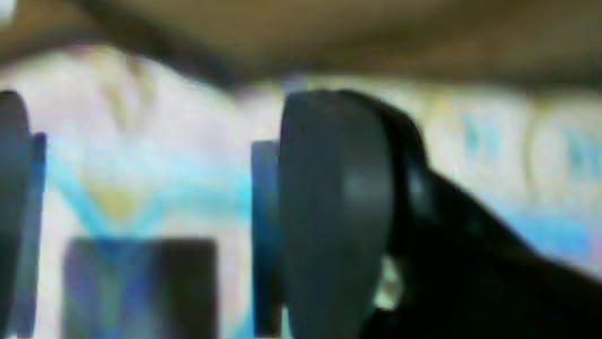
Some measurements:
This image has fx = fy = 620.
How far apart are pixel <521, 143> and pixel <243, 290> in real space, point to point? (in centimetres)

About 7.7 cm.

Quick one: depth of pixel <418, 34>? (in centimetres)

About 16.0 cm.

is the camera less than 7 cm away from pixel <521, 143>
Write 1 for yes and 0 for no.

0

